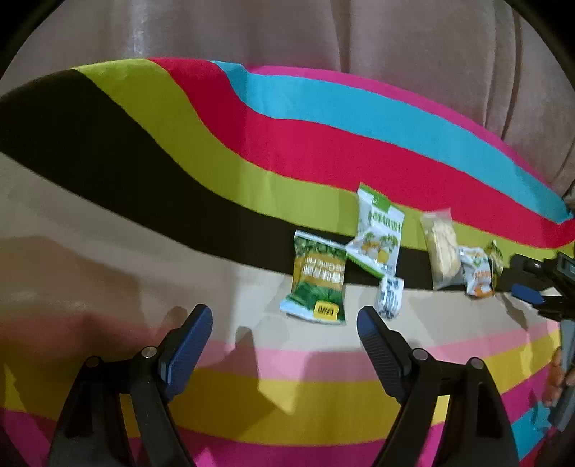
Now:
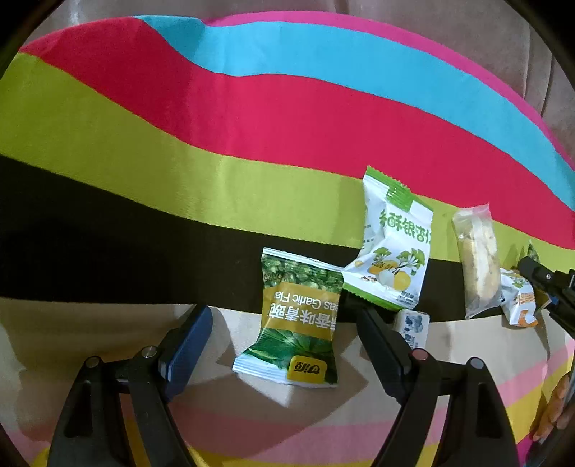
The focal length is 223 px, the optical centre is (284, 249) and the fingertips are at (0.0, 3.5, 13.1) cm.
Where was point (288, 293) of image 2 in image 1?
[315, 259]
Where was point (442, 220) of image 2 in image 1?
[412, 220]
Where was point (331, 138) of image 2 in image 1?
[336, 165]
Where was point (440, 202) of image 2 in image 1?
[410, 208]
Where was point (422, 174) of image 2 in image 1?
[397, 190]
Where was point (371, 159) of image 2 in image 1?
[363, 178]
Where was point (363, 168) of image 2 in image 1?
[357, 184]
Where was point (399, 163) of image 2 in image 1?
[381, 182]
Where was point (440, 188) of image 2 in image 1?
[410, 199]
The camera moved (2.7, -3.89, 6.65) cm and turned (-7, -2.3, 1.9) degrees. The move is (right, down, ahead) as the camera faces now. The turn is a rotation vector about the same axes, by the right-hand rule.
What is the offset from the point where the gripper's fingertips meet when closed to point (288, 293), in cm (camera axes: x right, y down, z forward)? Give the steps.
In image 1: (315, 259)
Lens distortion: small
With the camera's turn undone = (315, 259) rotated by (7, 2.3, -1.9) degrees = (324, 230)
Parallax in y = 230 - 293 = -63 px
Pixels from centre = 230 - 249 = -19 px
Depth = (focal length * move down - pixels from centre * move ahead) / parallax = (223 * (-3.89) - (-19) * 6.65) / (-63) = (-867.47 - (-126.35)) / (-63) = -741.12 / (-63) = 11.8 cm
Right of the camera = (x - centre x) * depth / focal length = (288 - 284) * 11.8 / 223 = 0.2 cm
Down from the camera = (y - centre y) * depth / focal length = (293 - 249) * 11.8 / 223 = 2.3 cm
From the fingertips = (right, down, depth) - fingertips = (0.2, 2.3, 11.8) - (0.0, 3.5, 13.1) = (0.2, -1.2, -1.3) cm
Would closing now pinch that exact spot? maybe
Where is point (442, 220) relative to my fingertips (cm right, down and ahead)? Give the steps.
In image 1: (412, 220)
Lens distortion: large, but it mostly cancels out here
With the camera's turn undone = (412, 220) rotated by (7, 2.3, -1.9) degrees = (426, 186)
Parallax in y = 186 - 220 = -34 px
Pixels from centre = 186 - 249 = -63 px
Depth = (focal length * move down - pixels from centre * move ahead) / parallax = (223 * (-3.89) - (-63) * 6.65) / (-34) = (-867.47 - (-418.95)) / (-34) = -448.52 / (-34) = 13.2 cm
Right of the camera ≈ 11.7 cm
Down from the camera ≈ -2.1 cm
From the fingertips = (right, down, depth) - fingertips = (11.7, -2.1, 13.2) - (0.0, 3.5, 13.1) = (11.7, -5.6, 0.1) cm
Would closing now pinch that exact spot? no
